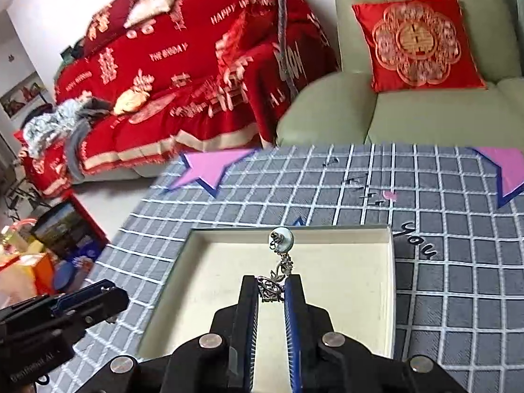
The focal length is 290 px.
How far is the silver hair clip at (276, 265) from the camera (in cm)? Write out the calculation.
Actual size ≈ 3.7 cm
Edges: (266, 302), (287, 228)
Size in pixels = √((287 − 266)² + (302 − 228)²) = 77 px
Distance from the camera = focal length × actual size / size in pixels = 290 × 3.7 / 77 = 13.9 cm
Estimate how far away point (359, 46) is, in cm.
92.8
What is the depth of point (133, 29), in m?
1.489
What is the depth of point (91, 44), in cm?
162.3
